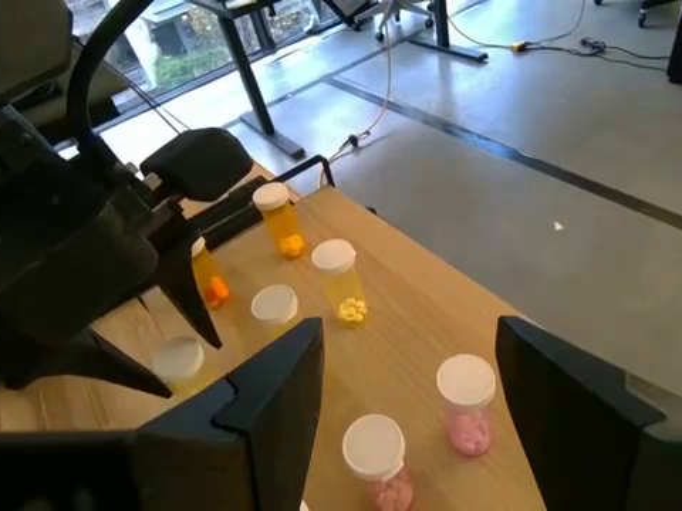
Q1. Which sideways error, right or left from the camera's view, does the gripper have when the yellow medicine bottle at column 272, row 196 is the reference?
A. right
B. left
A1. A.

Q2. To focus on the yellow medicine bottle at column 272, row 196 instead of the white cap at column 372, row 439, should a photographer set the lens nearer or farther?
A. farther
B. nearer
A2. A.

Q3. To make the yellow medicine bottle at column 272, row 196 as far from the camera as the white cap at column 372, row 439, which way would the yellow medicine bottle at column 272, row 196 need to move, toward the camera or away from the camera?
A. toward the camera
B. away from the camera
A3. A.

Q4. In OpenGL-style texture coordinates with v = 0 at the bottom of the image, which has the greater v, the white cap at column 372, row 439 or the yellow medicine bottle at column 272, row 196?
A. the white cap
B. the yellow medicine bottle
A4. B.

